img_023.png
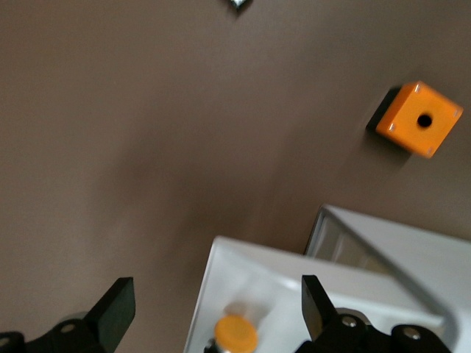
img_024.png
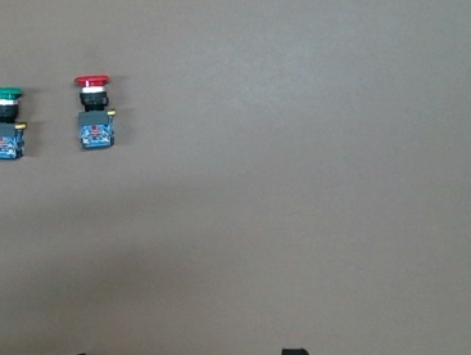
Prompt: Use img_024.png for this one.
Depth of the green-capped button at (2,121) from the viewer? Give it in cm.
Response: 51.6 cm

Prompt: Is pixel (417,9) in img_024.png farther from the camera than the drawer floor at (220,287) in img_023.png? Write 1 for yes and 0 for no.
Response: 1

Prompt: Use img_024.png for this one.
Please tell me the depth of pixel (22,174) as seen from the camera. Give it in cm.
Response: 54.7 cm

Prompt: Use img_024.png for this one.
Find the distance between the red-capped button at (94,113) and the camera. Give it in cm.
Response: 52.0 cm

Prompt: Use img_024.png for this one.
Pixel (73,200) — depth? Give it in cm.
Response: 55.6 cm

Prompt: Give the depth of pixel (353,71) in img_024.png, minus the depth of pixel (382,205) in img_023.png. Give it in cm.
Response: 9.4 cm

